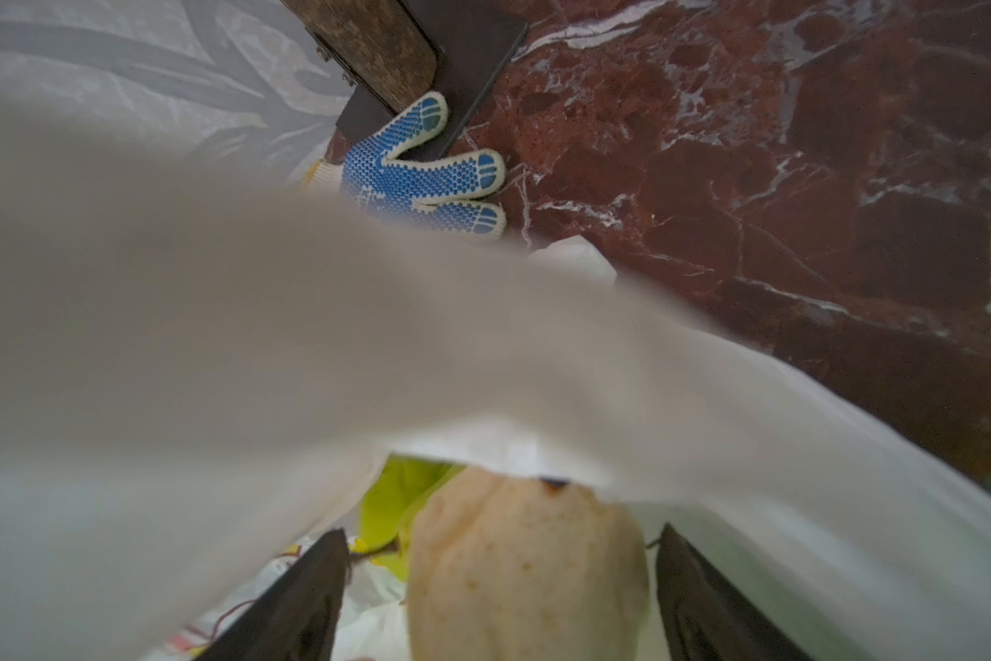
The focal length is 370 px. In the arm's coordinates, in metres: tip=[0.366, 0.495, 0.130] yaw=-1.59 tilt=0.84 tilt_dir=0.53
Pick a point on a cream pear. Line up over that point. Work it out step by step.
Cream pear: at (525, 575)
Spot straight below the gripper: (500, 547)
Error right in the image ≈ 0.007 m
Error up in the image ≈ -0.005 m
Image right, in the arm's axes = (cos(yaw), sin(yaw)) = (cos(-1.59), sin(-1.59)) = (-0.019, -1.000)
Image up, in the arm's axes = (-sin(yaw), cos(yaw)) = (1.000, -0.019)
Move = error right × image right + error up × image up = 0.007 × (-0.019, -1.000) + (-0.005) × (1.000, -0.019) = (-0.005, -0.007) m
Target = tip + move = (0.366, 0.495) + (-0.005, -0.007) = (0.361, 0.488) m
Length of the move = √((-0.005)² + (-0.007)²) = 0.009 m
Lined up before the move (within 0.02 m)? 0.009 < 0.02, so yes
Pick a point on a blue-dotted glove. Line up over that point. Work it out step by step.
Blue-dotted glove: at (415, 172)
Spot straight below the gripper: (500, 547)
Error right in the image ≈ -0.129 m
Error up in the image ≈ 0.201 m
Image right, in the arm's axes = (cos(yaw), sin(yaw)) = (cos(-1.59), sin(-1.59)) = (-0.019, -1.000)
Image up, in the arm's axes = (-sin(yaw), cos(yaw)) = (1.000, -0.019)
Move = error right × image right + error up × image up = -0.129 × (-0.019, -1.000) + 0.201 × (1.000, -0.019) = (0.203, 0.125) m
Target = tip + move = (0.366, 0.495) + (0.203, 0.125) = (0.569, 0.620) m
Length of the move = √(0.203² + 0.125²) = 0.238 m
Lined up before the move (within 0.02 m)? 0.238 ≥ 0.02, so no
